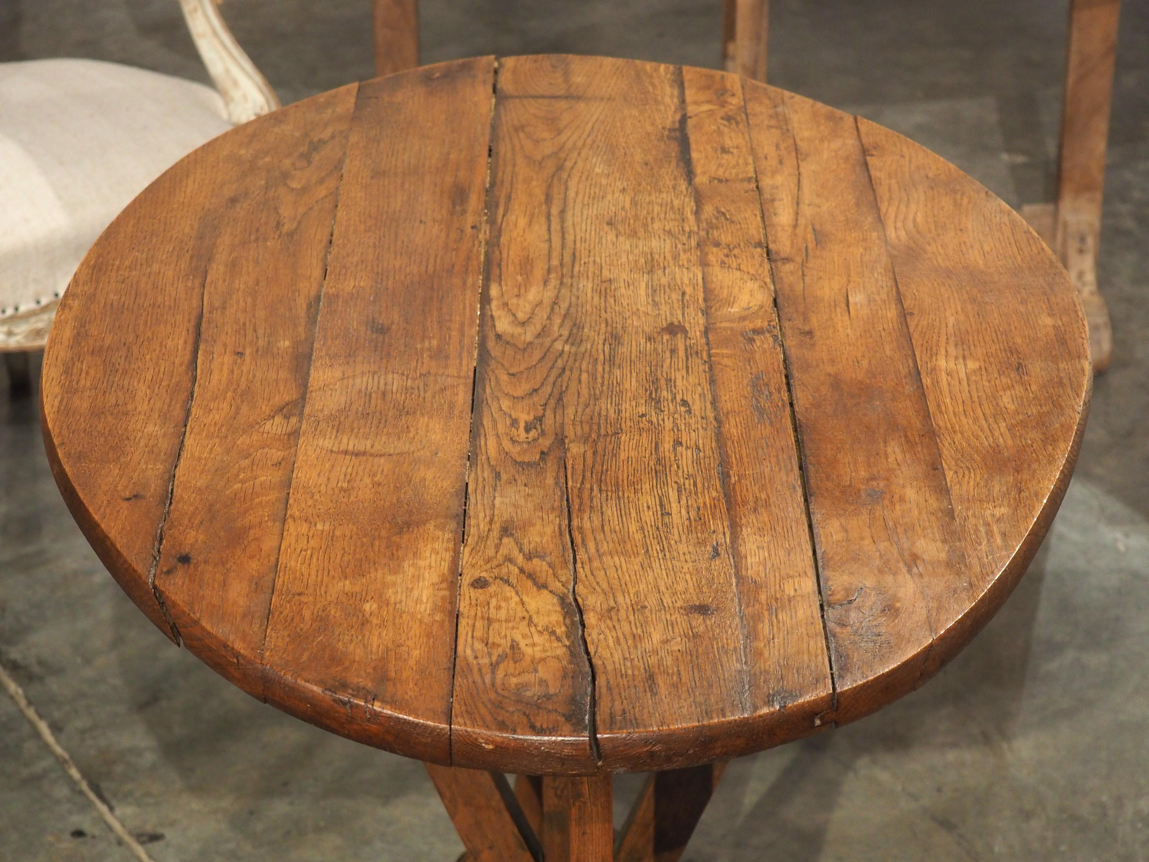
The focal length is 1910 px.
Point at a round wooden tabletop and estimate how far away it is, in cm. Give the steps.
Pixel: (565, 410)
Edge pixels: (51, 402), (1080, 418)
Size in the image = √((1080 - 51)² + (418 - 402)²) = 1029 px
True size ≈ 78.0 cm
Depth = focal length × true size / size in the image = 1910 × 78.0 / 1029 = 144.8 cm
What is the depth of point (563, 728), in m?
1.237
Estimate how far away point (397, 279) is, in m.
1.584
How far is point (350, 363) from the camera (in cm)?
149.5
